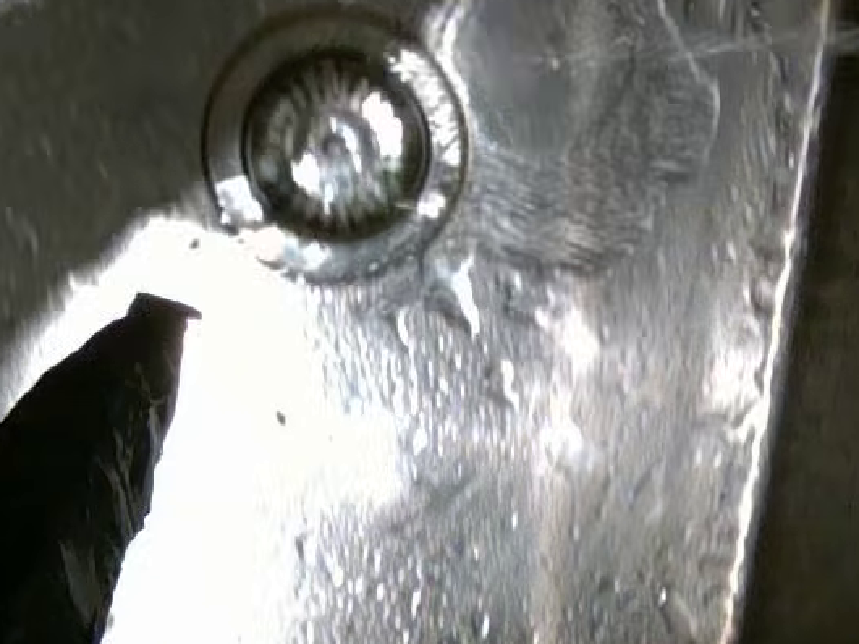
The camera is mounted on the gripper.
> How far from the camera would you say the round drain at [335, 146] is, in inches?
19.1 in
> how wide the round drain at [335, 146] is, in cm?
11.8 cm
